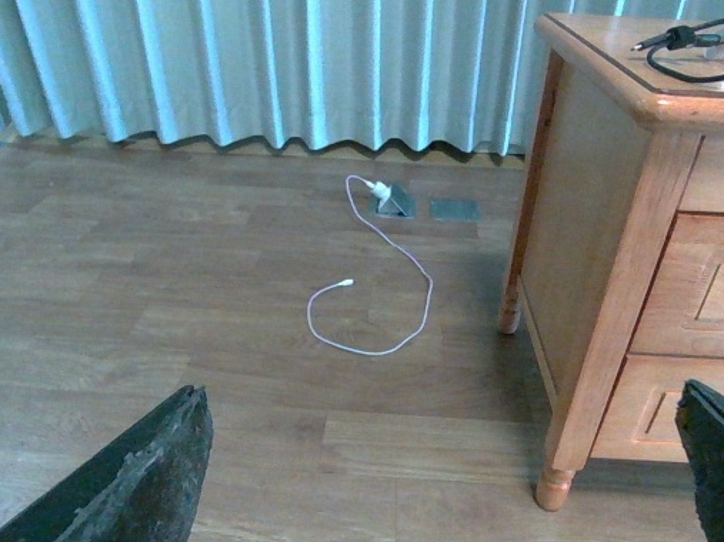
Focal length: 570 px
Any idea how far the surface at (590, 507) is from the surface at (69, 208), in metres? Tell me briefly.
Best guess: 1.31 metres.

If you measured from the camera, would the surface at (336, 100) or the surface at (403, 207) be closer? Tell me briefly.
The closer one is the surface at (403, 207).

By how much does the camera's distance to the surface at (404, 73) exceed its distance to the surface at (590, 507), in metres? Tell me briefly.
Roughly 0.96 metres farther from the camera.

What distance separates the surface at (69, 208) from the camera, in metres? Tell me briefly.
Around 1.41 metres.

What distance separates the surface at (54, 295) from the camera, in metres? Tell me briefly.
Somewhere near 1.09 metres.

Find the distance between the surface at (671, 90) and the camera. [metres] Tell me briefly.
Its depth is about 0.40 metres.

